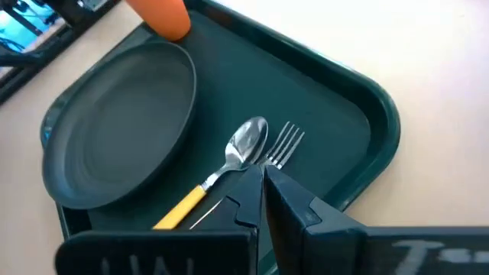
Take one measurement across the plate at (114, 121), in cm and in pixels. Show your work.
True size ≈ 27.1 cm
Opposite edges: (46, 187), (192, 61)
Size in pixels = √((192 − 46)² + (187 − 61)²) = 193 px
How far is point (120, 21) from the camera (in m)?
0.560
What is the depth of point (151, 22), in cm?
39.0
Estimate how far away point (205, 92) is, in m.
0.360
